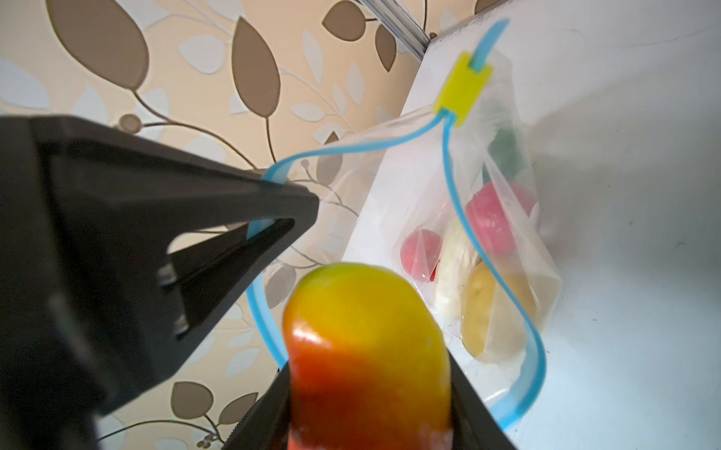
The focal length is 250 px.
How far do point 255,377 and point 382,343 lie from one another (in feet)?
2.17

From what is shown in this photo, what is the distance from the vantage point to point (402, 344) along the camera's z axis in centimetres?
7.1

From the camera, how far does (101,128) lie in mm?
70

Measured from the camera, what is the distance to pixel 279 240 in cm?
10.8

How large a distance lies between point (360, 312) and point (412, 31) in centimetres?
67.1

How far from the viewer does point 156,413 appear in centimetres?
50.2

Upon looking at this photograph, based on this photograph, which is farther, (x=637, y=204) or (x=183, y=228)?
(x=637, y=204)

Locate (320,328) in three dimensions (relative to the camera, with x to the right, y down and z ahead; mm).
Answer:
(-14, 30, 72)

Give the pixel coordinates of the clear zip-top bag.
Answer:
[546, 280]

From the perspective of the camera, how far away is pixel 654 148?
203mm

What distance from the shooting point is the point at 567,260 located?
225mm

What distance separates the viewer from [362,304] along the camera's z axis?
2.92 inches

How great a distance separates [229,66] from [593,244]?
0.57 m

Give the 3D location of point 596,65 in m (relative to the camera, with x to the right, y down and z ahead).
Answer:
(0.233, -0.147, 0.259)

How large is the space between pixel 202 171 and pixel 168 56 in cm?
48.4

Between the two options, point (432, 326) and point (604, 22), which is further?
point (604, 22)

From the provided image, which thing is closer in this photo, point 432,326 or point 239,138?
point 432,326

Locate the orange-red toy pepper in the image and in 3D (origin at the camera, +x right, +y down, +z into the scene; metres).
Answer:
(362, 331), at (-0.002, 0.030, 0.071)

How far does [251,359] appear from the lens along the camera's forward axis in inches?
22.55
